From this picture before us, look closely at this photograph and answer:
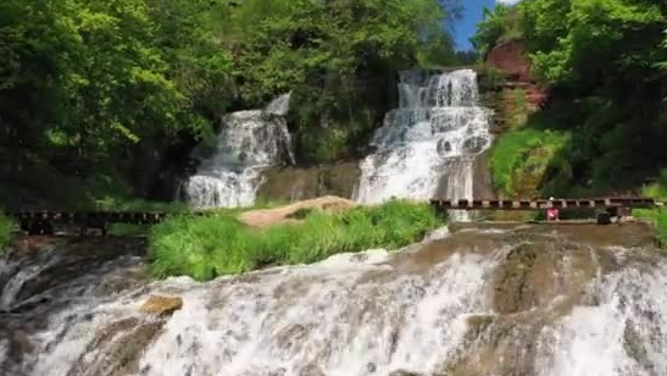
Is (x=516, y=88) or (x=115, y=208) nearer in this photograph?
(x=115, y=208)

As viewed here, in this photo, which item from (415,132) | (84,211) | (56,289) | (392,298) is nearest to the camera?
(392,298)

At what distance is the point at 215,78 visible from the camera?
99.5ft

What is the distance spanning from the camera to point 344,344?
1022 centimetres

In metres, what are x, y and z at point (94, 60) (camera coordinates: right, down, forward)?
(-6.55, -3.49, 21.37)

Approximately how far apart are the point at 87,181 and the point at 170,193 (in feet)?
14.6

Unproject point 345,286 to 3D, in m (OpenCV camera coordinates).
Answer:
(0.18, 1.47, 11.73)

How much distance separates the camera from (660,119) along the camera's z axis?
21501 mm

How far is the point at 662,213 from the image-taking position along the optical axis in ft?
45.6

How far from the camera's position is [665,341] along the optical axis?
9.52 metres

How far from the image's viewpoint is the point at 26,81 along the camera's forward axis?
1805 centimetres

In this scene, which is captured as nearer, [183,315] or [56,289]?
[183,315]

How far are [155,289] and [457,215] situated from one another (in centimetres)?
1035

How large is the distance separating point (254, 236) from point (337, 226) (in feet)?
5.40

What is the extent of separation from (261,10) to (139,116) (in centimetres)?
1089

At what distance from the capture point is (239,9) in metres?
36.2

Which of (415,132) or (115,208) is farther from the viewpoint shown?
(415,132)

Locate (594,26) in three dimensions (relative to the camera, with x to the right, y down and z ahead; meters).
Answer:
(6.51, -4.03, 19.50)

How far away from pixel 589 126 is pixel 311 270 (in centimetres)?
1368

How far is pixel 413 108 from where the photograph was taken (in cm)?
3108

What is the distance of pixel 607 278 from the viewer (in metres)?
10.8

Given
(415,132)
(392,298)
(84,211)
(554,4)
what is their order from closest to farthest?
(392,298)
(84,211)
(554,4)
(415,132)

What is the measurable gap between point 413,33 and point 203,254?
19288 mm
